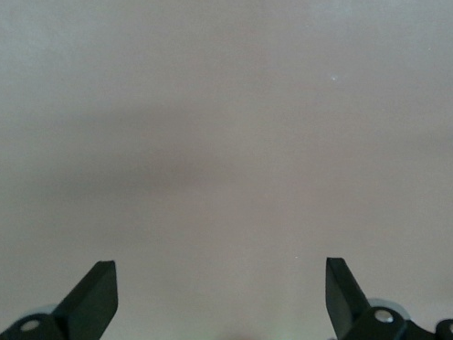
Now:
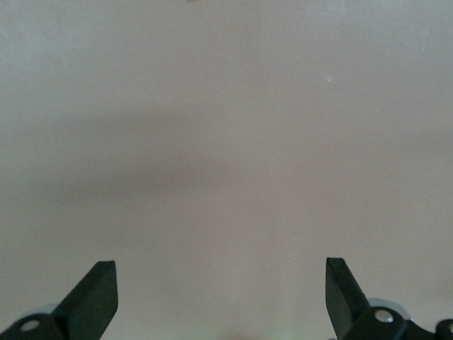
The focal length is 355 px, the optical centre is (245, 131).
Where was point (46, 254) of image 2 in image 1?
[46, 251]
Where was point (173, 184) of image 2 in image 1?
[175, 182]
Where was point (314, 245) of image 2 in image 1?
[316, 244]
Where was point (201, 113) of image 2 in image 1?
[204, 111]
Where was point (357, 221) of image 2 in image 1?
[360, 221]
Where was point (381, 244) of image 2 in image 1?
[383, 244]
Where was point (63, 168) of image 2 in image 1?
[64, 165]
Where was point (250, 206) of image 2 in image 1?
[253, 204]
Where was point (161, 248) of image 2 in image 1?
[162, 246]
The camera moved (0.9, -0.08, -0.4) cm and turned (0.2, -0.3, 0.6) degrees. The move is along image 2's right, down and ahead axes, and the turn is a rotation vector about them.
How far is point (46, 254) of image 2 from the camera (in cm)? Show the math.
Match in image 1: (46, 251)
Lens distortion: small
Without the rotation = (46, 251) rotated by (-0.2, 0.3, -0.6) degrees = (49, 254)
Shift in x = 49 - 46 = 3 px, too small to triangulate
Estimated depth ≈ 62.7 cm
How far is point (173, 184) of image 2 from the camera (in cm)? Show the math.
Match in image 1: (175, 182)
Lens distortion: small
Without the rotation = (175, 182) rotated by (-0.2, 0.3, -0.6) degrees = (177, 184)
Shift in x = 177 - 173 = 4 px, too small to triangulate
Estimated depth ≈ 59.4 cm
